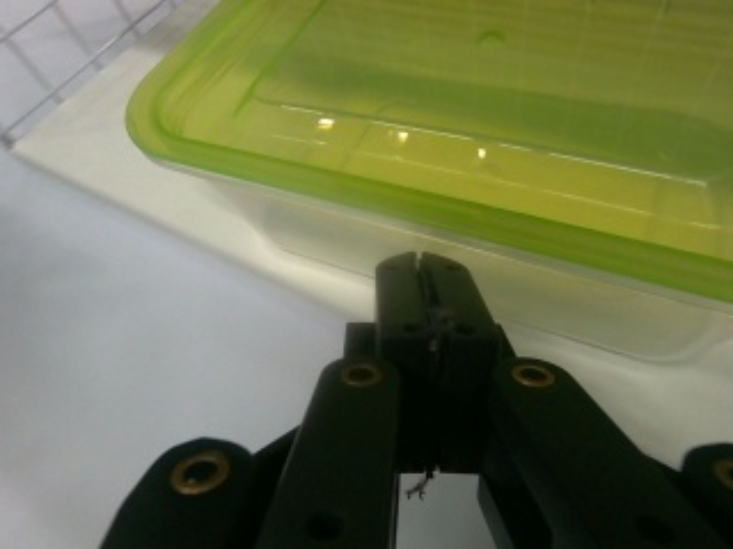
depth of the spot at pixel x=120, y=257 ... 0.180 m
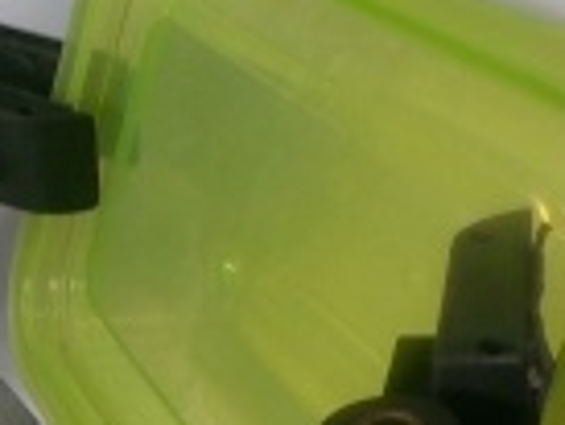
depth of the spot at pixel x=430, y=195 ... 0.152 m
